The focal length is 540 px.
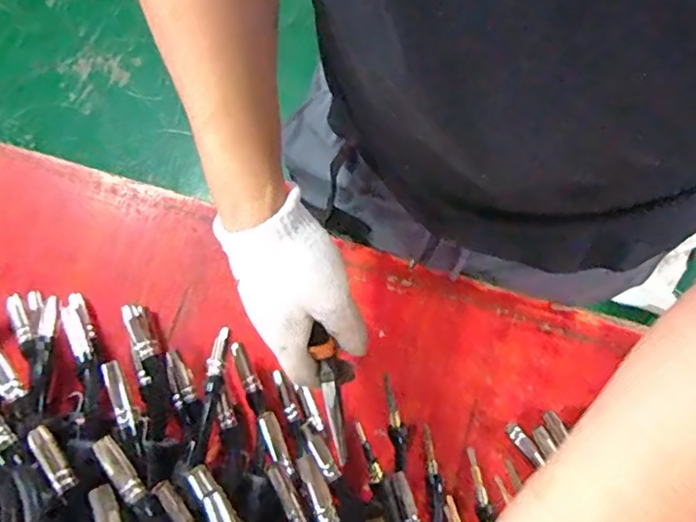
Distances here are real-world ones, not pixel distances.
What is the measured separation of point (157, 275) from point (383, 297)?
0.254m

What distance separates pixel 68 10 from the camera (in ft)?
5.191

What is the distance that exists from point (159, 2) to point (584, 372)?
496 millimetres

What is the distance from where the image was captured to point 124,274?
0.611 m

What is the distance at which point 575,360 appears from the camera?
0.553 metres

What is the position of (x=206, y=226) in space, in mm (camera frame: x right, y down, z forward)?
(-157, -38, 600)

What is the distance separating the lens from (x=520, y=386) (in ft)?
1.816

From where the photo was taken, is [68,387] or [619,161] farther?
[68,387]

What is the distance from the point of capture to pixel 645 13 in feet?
0.938

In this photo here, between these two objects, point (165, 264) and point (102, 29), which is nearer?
point (165, 264)

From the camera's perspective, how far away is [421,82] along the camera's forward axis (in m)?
0.363

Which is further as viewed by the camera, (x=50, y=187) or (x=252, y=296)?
(x=50, y=187)

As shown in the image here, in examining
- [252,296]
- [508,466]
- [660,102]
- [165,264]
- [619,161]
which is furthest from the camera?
[165,264]

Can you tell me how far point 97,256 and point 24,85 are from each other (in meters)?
1.153

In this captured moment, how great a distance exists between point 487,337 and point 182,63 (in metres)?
0.399

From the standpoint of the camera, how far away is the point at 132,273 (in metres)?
0.611

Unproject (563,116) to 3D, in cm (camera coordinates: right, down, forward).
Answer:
(13.3, -8.9, 33.4)

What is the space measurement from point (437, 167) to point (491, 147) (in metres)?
0.051

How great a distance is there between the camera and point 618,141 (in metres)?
0.321

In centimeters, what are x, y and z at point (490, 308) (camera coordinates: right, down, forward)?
(15.1, 5.0, 57.3)

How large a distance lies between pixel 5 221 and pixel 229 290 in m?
0.273

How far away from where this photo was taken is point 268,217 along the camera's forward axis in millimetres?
339

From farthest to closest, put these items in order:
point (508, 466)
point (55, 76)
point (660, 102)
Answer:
point (55, 76), point (508, 466), point (660, 102)
